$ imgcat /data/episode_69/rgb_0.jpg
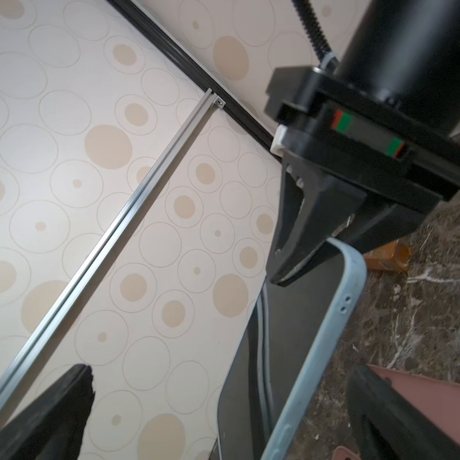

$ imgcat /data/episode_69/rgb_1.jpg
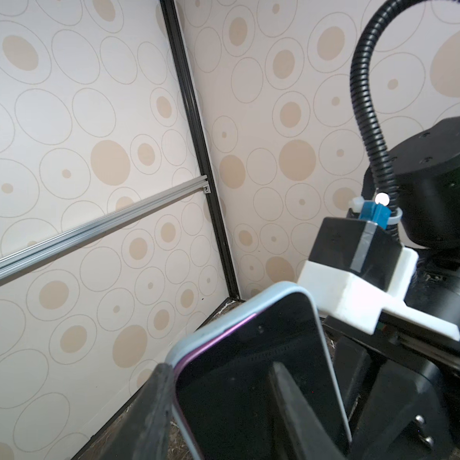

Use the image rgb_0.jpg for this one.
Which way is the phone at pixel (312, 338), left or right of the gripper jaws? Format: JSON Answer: {"value": "right"}
